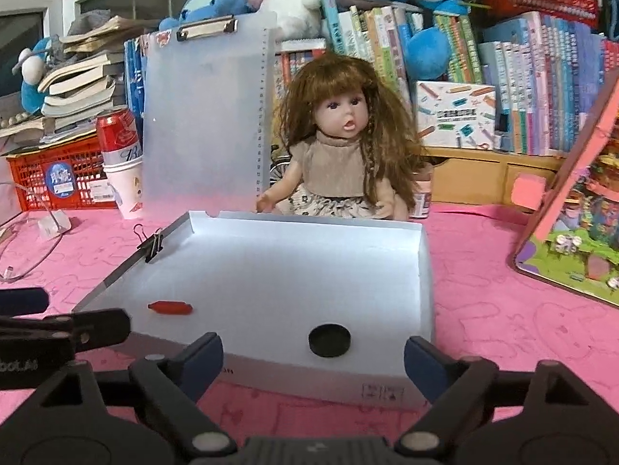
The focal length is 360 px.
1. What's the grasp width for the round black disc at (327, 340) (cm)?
Approx. 3.3 cm
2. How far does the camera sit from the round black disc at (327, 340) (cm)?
Approx. 28.0 cm
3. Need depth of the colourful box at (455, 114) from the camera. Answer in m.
Approx. 0.460 m
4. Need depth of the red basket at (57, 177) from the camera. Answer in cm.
Approx. 59.0 cm
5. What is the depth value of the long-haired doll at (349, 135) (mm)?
Approx. 419 mm
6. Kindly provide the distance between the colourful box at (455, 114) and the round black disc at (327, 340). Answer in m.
Approx. 0.375 m
